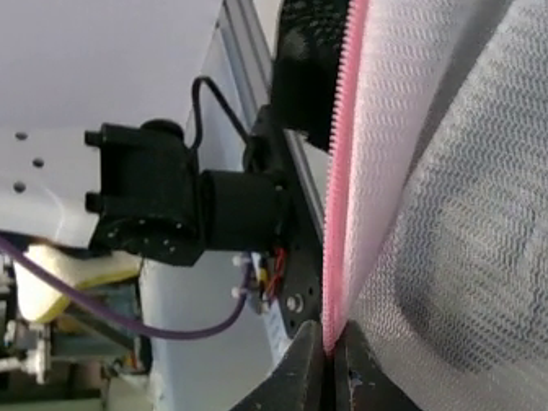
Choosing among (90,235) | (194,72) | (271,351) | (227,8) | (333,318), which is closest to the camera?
(333,318)

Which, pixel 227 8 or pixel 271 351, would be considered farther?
pixel 227 8

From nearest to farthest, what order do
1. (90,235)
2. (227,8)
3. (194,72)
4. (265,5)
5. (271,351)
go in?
(90,235), (271,351), (265,5), (227,8), (194,72)

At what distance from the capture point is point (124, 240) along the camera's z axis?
0.441 m

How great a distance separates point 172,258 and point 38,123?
41.2 cm

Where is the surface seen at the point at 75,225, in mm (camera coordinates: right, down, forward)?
(-125, 14, 423)

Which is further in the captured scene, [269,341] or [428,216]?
[269,341]

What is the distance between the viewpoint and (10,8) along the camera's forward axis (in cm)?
68.4

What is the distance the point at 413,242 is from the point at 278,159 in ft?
1.214

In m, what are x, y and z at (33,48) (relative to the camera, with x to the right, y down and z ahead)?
(-0.253, -0.166, 0.722)

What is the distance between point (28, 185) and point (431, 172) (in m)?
0.323

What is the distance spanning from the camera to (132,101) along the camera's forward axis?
80.0cm

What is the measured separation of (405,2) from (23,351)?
3.470 metres

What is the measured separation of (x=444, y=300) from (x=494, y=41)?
6.2 centimetres

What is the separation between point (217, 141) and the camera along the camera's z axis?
0.708 meters

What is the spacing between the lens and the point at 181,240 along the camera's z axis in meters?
0.454

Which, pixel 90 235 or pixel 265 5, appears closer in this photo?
pixel 90 235

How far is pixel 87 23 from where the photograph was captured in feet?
2.335

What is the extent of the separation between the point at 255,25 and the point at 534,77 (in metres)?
0.506

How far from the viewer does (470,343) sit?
0.502ft

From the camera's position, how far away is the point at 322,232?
0.455 meters

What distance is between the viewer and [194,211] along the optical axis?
0.462 meters

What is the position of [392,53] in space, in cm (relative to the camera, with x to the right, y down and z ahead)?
(2.4, -3.1, 13.0)
